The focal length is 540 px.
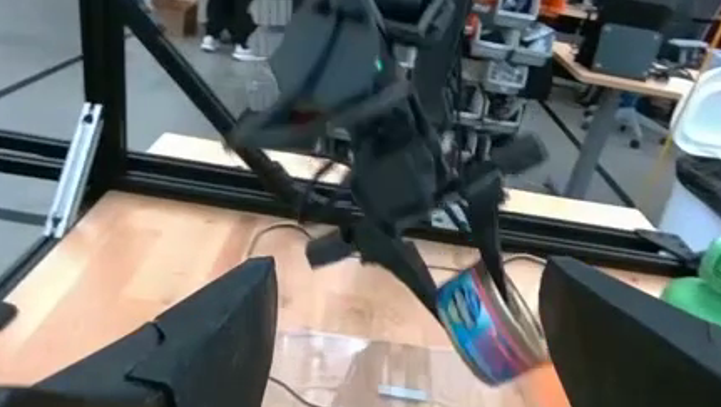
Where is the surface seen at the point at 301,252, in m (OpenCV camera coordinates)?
(-0.065, 0.053, 0.600)

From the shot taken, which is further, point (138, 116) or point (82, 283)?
point (138, 116)

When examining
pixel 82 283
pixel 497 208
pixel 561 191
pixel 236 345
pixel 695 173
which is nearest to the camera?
pixel 236 345

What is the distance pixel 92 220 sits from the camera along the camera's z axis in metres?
0.589

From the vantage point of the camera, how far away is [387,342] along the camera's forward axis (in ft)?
1.635

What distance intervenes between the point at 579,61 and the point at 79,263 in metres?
2.105

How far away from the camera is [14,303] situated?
1.517 ft

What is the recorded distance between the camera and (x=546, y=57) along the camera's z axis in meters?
2.083

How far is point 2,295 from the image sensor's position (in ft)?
1.526

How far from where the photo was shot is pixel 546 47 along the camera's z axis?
208.4 cm

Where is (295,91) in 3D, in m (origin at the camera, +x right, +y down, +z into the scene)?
(-0.038, -0.065, 0.310)

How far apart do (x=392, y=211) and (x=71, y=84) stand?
3.338m

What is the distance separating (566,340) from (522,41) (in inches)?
85.52

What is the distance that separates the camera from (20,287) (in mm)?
482

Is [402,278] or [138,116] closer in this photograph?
[402,278]

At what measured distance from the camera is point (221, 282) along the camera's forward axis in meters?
0.091

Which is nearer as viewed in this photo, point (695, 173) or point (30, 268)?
point (30, 268)

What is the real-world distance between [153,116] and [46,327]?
8.777 ft

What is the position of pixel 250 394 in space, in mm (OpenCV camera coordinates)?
(-18, 30, 87)

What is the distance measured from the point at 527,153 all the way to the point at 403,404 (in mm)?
226

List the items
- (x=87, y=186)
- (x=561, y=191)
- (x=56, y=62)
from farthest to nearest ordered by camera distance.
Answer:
(x=56, y=62) → (x=561, y=191) → (x=87, y=186)

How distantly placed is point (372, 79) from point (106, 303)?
33.5cm

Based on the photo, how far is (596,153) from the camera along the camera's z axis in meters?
2.571
